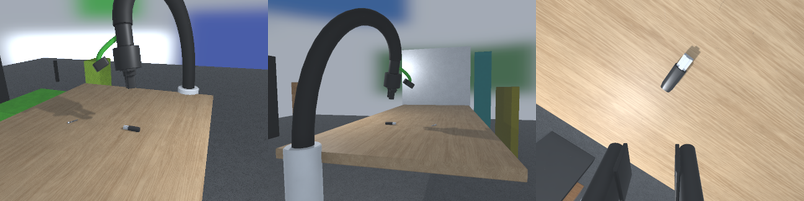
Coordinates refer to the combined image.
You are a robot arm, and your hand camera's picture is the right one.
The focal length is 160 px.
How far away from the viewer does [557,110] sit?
0.928ft

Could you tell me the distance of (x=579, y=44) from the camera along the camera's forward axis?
0.204 metres

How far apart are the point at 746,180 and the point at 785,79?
0.558 ft

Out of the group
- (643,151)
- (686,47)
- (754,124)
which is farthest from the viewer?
(643,151)

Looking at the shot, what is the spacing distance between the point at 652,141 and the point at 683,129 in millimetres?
62

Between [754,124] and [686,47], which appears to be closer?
[686,47]

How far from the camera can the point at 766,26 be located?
144 mm

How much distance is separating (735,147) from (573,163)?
1564 millimetres

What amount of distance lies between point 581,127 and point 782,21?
0.321m

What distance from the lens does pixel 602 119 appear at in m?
0.264

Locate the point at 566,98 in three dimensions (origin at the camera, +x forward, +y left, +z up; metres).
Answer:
(0.261, 0.170, 0.003)

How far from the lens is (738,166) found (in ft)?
0.783

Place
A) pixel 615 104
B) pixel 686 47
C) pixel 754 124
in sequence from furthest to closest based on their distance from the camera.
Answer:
1. pixel 615 104
2. pixel 754 124
3. pixel 686 47

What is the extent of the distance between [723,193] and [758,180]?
0.227 ft

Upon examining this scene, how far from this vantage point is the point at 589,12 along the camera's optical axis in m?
0.179

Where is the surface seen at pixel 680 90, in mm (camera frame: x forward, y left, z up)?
(200, -13, 12)

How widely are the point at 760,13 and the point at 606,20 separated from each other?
0.515 ft

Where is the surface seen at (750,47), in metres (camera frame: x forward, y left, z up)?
(0.156, -0.079, 0.052)

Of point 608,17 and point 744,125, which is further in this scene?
point 744,125

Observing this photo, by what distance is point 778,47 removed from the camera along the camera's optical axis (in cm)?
15.0

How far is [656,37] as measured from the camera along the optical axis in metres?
0.174

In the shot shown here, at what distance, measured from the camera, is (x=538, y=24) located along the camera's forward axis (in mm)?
204
